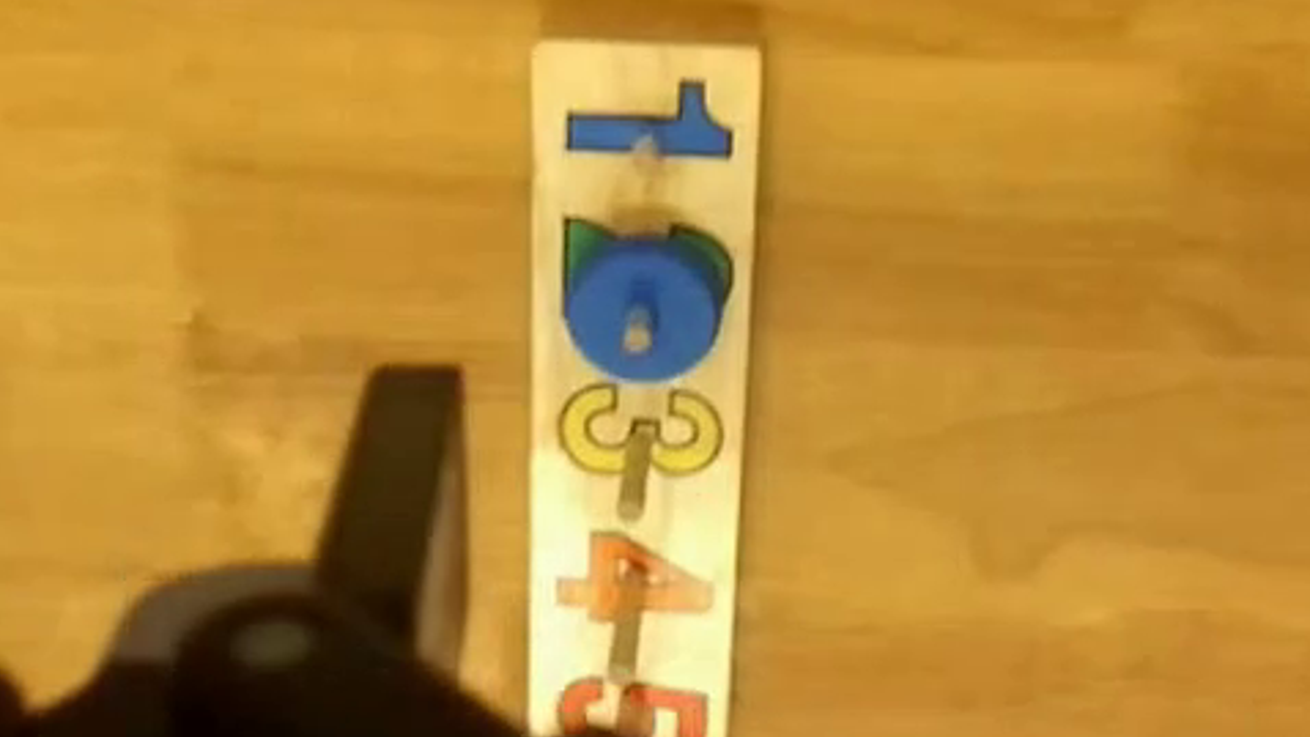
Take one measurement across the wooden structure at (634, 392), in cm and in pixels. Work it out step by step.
Actual size: about 5.5 cm
Opposite edges: (532, 391), (745, 394)
Size in pixels = sqrt((745 - 532)^2 + (394 - 391)^2) = 213 px
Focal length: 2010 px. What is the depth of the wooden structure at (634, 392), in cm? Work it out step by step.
Distance = focal length * actual size / size in pixels = 2010 * 5.5 / 213 = 51.9 cm
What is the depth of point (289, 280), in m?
0.510
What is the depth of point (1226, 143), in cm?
47.8
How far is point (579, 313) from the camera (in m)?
0.487
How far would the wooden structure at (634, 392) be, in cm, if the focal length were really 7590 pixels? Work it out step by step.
Distance = focal length * actual size / size in pixels = 7590 * 5.5 / 213 = 196.0 cm
